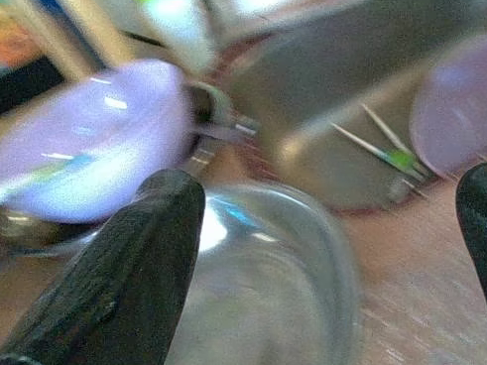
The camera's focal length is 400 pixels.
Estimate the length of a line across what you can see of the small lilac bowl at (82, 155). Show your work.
Actual span ≈ 13.1 cm
Endpoints: (13, 209), (182, 78)
Span in the image = √((182 − 13)² + (209 − 78)²) = 214 px
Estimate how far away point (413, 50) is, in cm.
53.7
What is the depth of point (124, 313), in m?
0.062
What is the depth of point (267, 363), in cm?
16.7
